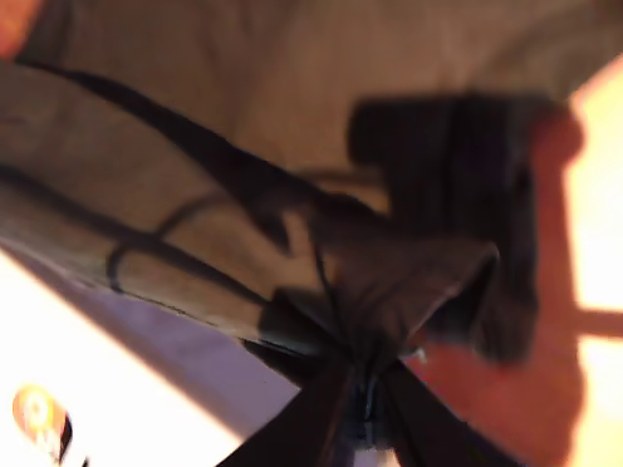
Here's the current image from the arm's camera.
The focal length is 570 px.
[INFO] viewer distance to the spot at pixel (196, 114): 30cm
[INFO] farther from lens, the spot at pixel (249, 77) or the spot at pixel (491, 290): the spot at pixel (249, 77)
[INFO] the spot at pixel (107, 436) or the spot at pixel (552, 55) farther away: the spot at pixel (107, 436)
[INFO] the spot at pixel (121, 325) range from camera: 33cm
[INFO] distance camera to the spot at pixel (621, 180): 22cm
